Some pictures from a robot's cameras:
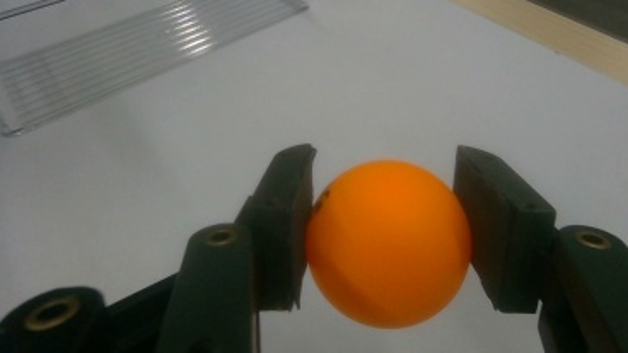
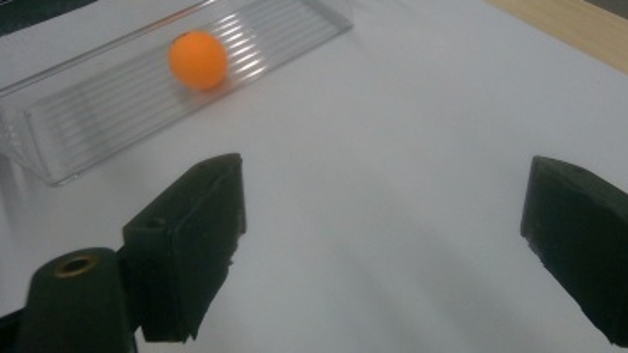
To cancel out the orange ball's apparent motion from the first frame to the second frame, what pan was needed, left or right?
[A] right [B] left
B
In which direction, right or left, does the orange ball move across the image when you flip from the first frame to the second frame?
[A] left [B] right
A
